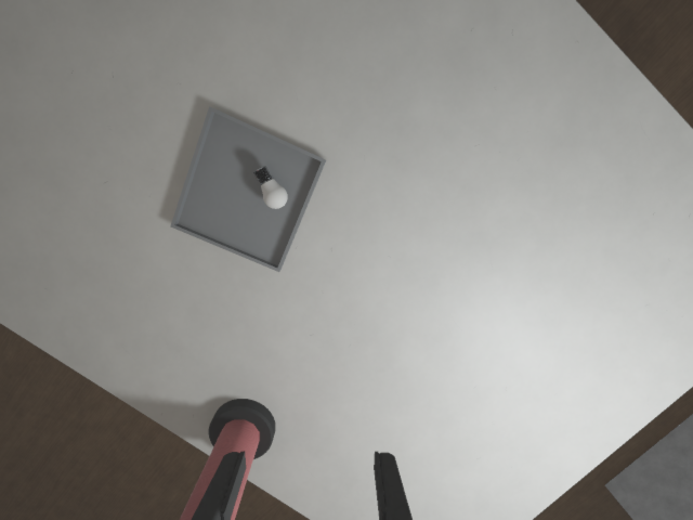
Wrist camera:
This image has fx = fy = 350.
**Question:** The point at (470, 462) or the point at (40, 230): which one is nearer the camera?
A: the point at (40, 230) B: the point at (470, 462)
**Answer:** A

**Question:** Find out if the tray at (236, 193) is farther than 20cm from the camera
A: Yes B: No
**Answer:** A

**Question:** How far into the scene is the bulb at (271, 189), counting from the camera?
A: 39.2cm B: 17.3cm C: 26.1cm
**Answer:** A

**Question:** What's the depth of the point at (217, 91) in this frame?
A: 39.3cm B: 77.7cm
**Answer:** A

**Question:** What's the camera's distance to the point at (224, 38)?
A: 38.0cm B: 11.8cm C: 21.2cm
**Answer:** A

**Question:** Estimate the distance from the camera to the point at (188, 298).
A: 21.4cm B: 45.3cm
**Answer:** B

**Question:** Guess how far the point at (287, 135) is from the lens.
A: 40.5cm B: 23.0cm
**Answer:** A

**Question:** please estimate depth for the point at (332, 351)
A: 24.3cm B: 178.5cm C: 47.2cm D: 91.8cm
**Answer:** C

